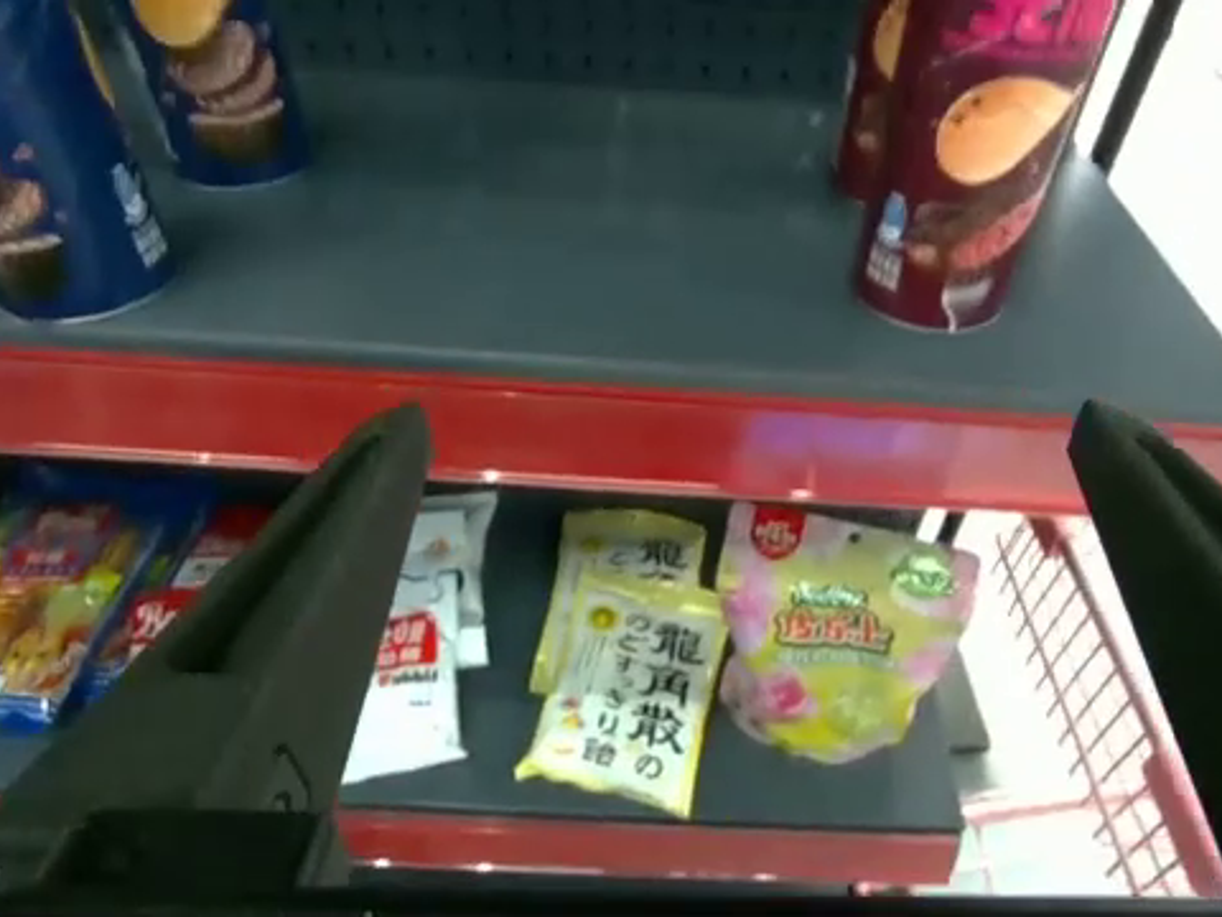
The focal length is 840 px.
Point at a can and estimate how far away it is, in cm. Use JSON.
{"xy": [999, 54], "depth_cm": 27.2}
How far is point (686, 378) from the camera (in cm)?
31.1
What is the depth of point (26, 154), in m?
0.270
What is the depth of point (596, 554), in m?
0.742
